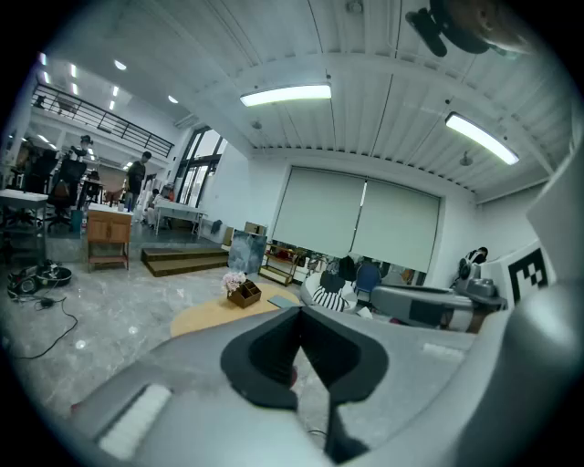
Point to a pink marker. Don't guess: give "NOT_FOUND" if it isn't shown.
NOT_FOUND
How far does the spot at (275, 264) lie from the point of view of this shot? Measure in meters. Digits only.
2.78
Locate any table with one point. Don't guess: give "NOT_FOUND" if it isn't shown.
(214, 314)
